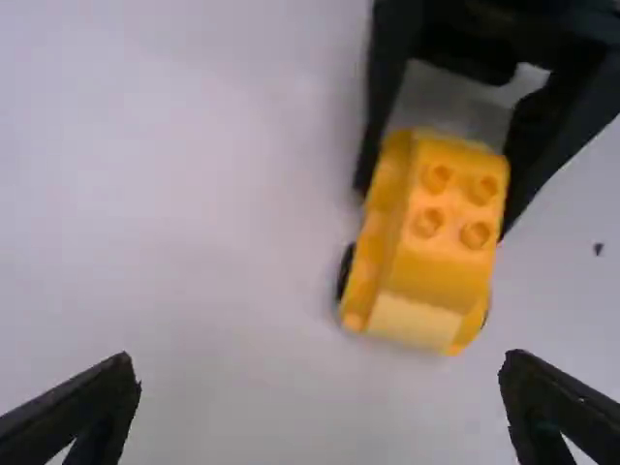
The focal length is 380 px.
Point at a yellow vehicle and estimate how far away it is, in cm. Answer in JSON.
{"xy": [414, 286], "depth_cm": 13.8}
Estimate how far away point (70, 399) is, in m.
0.070
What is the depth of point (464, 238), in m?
0.130
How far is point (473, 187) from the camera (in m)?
0.131
